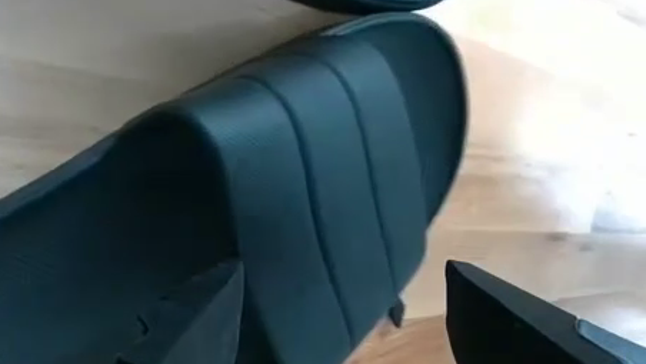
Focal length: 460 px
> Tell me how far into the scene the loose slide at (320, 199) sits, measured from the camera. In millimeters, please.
122 millimeters.
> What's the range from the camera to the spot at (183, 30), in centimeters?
13.9 centimeters.
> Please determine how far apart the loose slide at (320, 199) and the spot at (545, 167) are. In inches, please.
7.4 inches.
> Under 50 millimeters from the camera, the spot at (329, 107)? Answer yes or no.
No.
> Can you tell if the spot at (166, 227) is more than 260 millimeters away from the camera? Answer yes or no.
No.
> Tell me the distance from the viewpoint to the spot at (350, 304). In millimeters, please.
136 millimeters.
